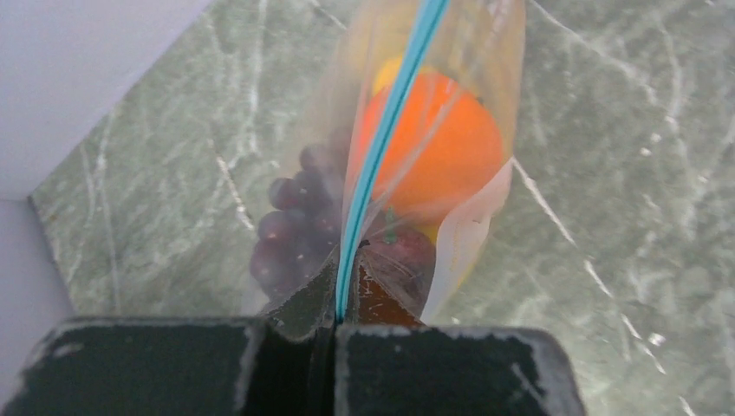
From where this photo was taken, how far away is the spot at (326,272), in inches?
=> 4.4 inches.
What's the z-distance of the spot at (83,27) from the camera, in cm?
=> 34.1 centimetres.
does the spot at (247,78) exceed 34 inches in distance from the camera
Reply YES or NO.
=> NO.
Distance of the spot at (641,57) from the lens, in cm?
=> 24.5 centimetres.
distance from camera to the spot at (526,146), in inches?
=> 10.6 inches.
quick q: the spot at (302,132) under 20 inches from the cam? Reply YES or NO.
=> YES.
